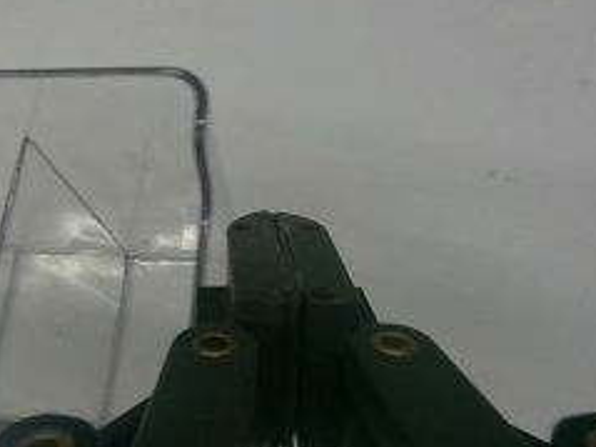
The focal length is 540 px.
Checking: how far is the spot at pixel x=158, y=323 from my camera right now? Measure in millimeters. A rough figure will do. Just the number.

178

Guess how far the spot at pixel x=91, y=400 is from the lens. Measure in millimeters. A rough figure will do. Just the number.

168

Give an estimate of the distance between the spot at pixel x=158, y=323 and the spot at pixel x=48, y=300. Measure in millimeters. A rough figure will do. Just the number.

41

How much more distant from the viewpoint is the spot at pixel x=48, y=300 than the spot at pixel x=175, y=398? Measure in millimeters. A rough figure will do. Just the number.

119

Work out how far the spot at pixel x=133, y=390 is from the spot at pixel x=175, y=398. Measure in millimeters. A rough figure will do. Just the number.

120

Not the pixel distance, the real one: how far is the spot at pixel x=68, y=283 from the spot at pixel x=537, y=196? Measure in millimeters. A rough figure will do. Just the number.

164

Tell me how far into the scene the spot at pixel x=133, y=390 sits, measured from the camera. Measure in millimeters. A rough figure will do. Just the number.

170

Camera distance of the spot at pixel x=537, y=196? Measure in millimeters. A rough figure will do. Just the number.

195

